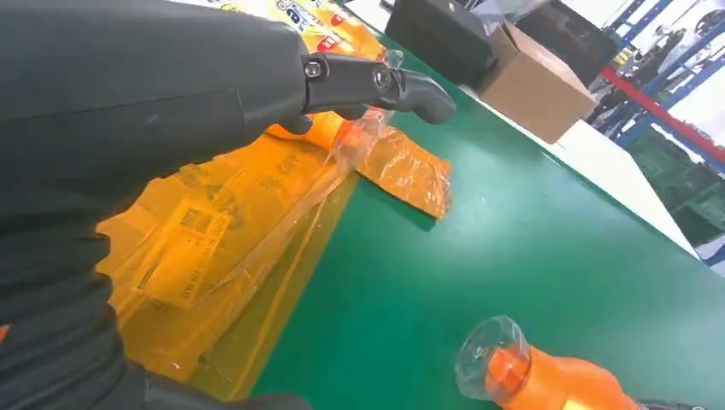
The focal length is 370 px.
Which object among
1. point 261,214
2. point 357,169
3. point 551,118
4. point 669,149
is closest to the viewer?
point 261,214

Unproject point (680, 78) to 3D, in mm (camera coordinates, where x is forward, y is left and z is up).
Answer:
(2024, -1746, 722)

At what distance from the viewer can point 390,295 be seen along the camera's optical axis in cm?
29.5

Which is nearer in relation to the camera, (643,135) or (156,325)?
(156,325)

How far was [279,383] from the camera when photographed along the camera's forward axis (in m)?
0.21

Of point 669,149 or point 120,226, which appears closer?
point 120,226

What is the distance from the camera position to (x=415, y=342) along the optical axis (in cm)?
27.7

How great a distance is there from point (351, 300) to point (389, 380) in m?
0.06

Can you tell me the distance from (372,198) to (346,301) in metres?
0.13

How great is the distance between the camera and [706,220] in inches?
66.01

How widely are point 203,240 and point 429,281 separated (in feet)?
0.63

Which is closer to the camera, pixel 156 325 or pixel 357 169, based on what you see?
pixel 156 325

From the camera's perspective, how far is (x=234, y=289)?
9.09 inches

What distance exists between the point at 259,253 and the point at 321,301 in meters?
0.06

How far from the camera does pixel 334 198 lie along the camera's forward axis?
13.36 inches

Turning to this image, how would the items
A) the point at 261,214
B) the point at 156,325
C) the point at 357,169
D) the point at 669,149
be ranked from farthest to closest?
the point at 669,149, the point at 357,169, the point at 261,214, the point at 156,325

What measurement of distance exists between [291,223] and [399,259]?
0.10 m

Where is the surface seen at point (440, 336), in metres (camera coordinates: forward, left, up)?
(0.294, -0.058, -0.104)

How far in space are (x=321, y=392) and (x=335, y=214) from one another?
15.0 cm

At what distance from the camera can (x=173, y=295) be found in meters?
0.21

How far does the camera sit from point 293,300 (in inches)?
9.79

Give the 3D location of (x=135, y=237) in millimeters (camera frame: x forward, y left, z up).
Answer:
(220, 141, -18)

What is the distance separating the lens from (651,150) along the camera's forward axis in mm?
1772
